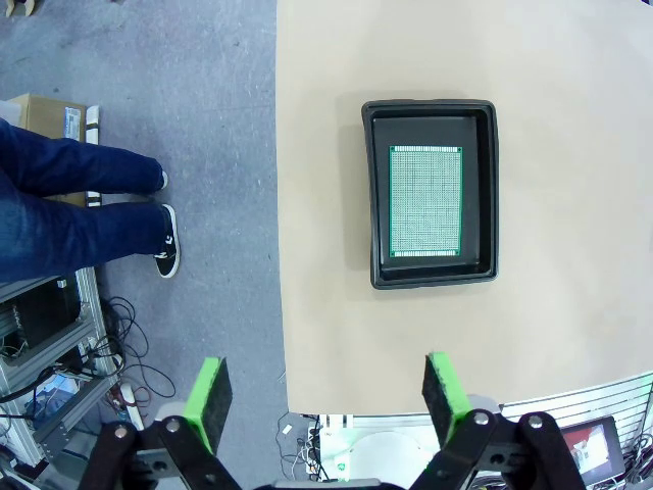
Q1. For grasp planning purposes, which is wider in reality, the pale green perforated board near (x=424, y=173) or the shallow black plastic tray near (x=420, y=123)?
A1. shallow black plastic tray

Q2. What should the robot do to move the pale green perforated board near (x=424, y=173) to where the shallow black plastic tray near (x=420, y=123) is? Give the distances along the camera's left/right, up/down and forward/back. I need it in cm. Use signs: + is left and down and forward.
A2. (+0.5, -5.2, -1.2)

